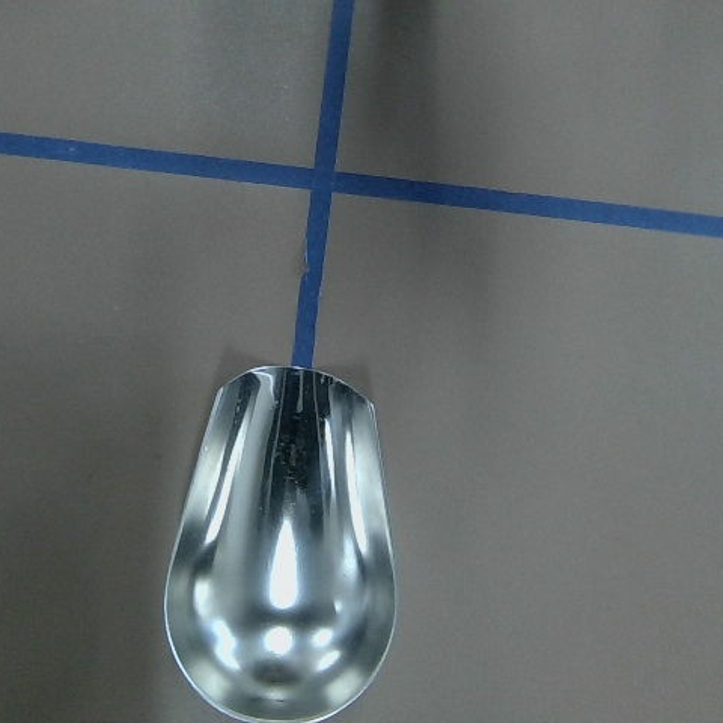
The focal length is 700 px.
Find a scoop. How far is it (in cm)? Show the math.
Location: (279, 595)
Edges: (176, 543), (390, 543)
Apparent span = 390 − 176 = 214 px
Physical span ≈ 9.6 cm
Depth = focal length × physical span ÷ apparent span = 700 × 9.6 ÷ 214 = 31.4 cm
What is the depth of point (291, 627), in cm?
30.3
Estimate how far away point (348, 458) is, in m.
0.317
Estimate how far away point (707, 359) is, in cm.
34.0
